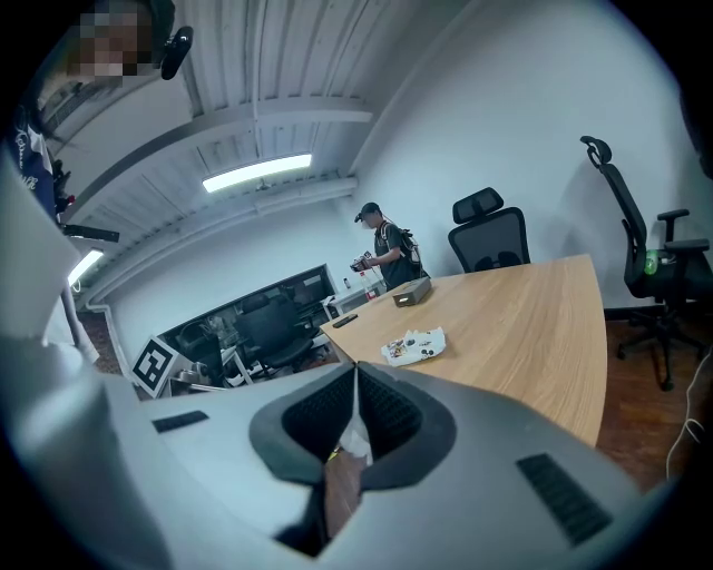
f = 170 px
- What is the distance between the camera and pixel (409,257) in metres?
- 1.56 meters
- What is the distance between the camera and pixel (363,202) in metres?
- 2.79 meters
- What is the distance between the camera and pixel (256,374) in metres?
- 2.27 meters
- What is the distance between the camera and pixel (224,307) in metres?
- 2.48 meters
